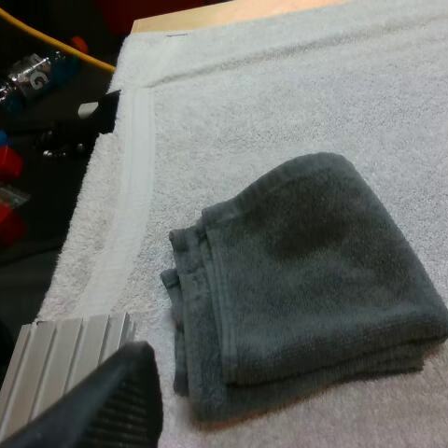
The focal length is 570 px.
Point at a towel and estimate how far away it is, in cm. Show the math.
Position in the image: (307, 294)
Edges: (176, 368), (403, 235)
Apparent span = sqrt((403 - 176)^2 + (368 - 235)^2) = 263 px
True span: about 15.8 cm
Depth = focal length * true span / apparent span = 570 * 15.8 / 263 = 34.2 cm
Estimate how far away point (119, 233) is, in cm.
44.5
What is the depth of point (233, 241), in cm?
36.8
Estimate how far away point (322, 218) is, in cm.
35.2
